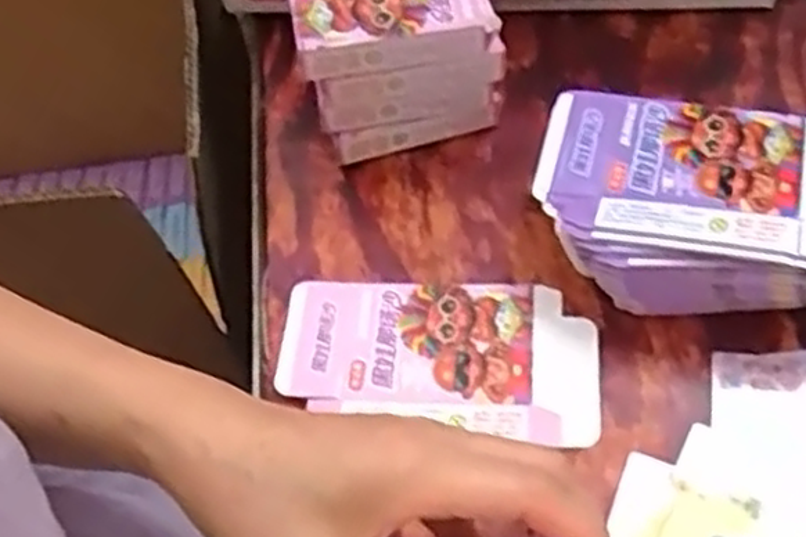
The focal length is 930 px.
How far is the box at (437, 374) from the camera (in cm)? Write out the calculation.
Opposite edges: (283, 328), (599, 376)
Physical span ≈ 15.3 cm
Apparent span = √((599 - 283)² + (376 - 328)²) = 320 px
Distance from the camera = focal length × physical span / apparent span = 930 × 15.3 / 320 = 44.5 cm
